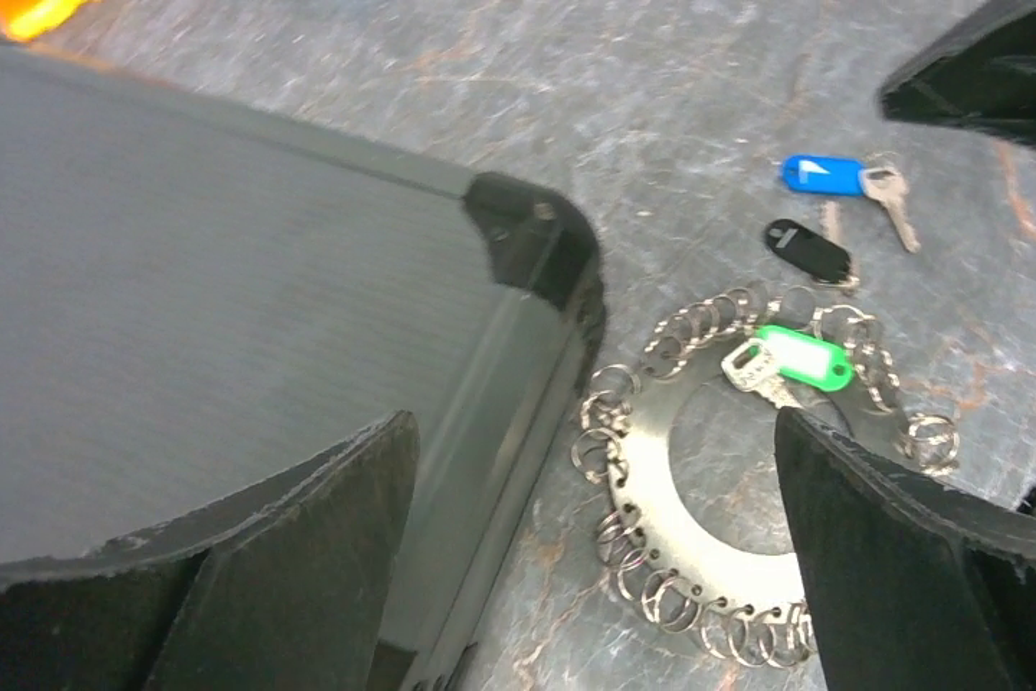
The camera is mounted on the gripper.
### To get the blue-tagged key at x=823, y=174 over to the black hard case at x=199, y=287, would it have to go right or left in the image?
left

### If the black hard case at x=199, y=287 were pushed to the blue-tagged key at x=823, y=174, would it move closer to the viewer or farther from the viewer?
farther

### To get the black hard case at x=199, y=287 over to the black-tagged key at x=806, y=248, would it have to move closer to the camera or farther from the camera?
farther

